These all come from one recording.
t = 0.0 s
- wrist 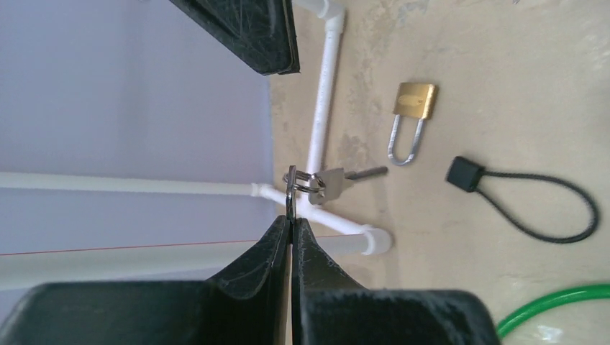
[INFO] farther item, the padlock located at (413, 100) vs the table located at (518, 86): The padlock.
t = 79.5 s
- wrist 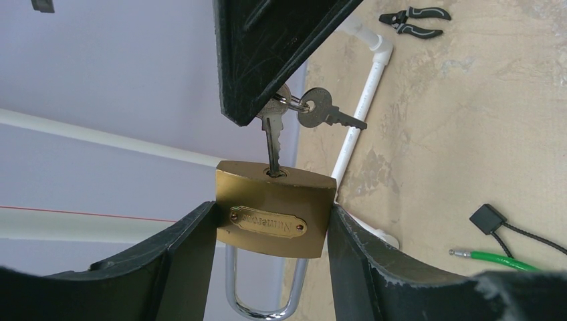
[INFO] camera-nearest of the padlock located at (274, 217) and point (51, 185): The padlock located at (274, 217).
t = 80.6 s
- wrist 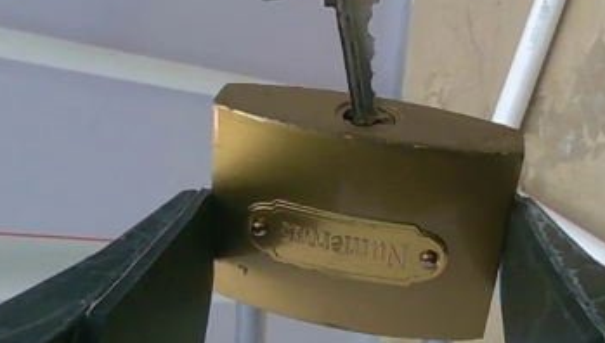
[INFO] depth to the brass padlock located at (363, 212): 13 cm.
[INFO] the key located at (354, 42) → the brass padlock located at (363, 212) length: 3 cm.
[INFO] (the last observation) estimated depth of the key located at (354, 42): 13 cm.
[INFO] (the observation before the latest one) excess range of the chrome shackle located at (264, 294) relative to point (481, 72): 33 cm.
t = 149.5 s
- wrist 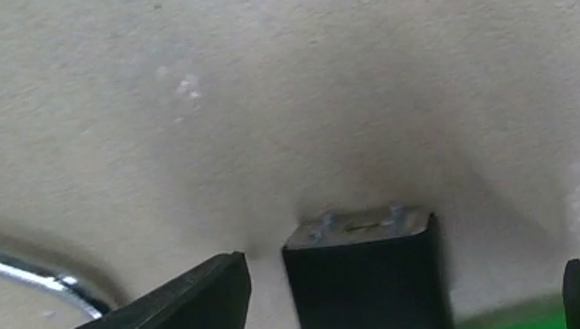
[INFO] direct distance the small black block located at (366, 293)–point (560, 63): 6 cm.
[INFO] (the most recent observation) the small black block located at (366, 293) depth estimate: 14 cm.
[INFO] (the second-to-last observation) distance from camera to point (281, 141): 13 cm.
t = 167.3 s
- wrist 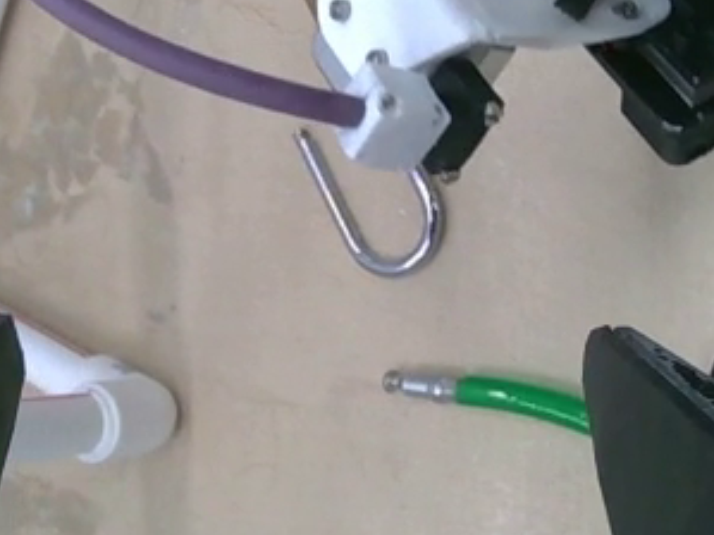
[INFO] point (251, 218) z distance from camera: 46 cm.
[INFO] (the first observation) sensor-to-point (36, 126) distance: 53 cm.
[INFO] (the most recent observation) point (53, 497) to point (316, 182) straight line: 21 cm.
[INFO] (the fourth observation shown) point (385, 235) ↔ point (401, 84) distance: 3 cm.
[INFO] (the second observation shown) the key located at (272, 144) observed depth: 13 cm.
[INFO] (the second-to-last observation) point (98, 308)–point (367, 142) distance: 8 cm.
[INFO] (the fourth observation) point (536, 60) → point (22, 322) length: 14 cm.
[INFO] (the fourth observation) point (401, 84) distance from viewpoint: 14 cm.
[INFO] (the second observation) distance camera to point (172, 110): 66 cm.
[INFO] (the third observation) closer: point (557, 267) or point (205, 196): Point (557, 267).
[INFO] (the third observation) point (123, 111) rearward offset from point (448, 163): 57 cm.
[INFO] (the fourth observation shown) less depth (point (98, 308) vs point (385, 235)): Point (385, 235).
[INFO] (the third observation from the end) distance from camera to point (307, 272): 14 cm.
